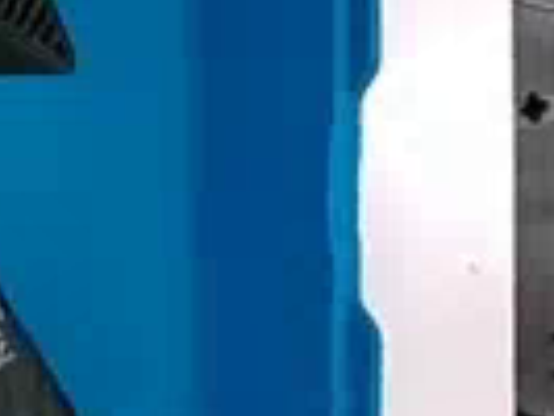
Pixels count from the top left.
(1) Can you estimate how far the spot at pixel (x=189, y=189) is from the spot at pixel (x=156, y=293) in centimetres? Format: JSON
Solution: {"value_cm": 4.2}
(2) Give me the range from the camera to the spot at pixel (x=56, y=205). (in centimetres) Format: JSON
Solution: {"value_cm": 31.2}
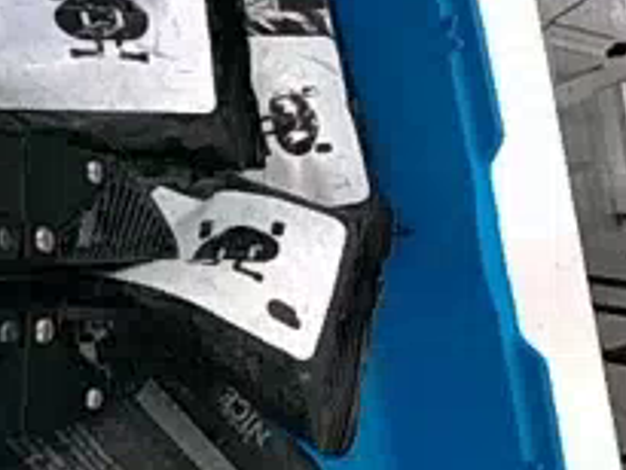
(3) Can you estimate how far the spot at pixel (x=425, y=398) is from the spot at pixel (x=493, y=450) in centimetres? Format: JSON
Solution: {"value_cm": 3.7}
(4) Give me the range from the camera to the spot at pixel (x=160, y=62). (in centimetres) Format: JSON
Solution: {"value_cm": 20.7}
